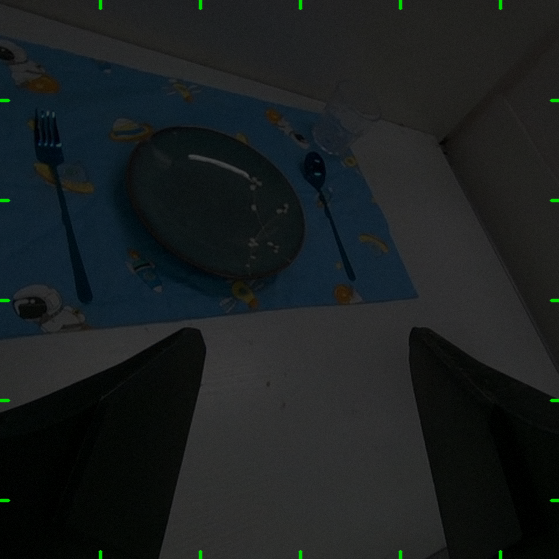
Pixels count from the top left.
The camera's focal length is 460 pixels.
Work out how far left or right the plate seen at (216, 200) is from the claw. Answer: The left-right offset of the plate seen at (216, 200) with respect to the end effector is 11.8 centimeters to the left.
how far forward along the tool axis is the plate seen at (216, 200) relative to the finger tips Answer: The axial distance from the jaws to the plate seen at (216, 200) is 33.8 centimeters.
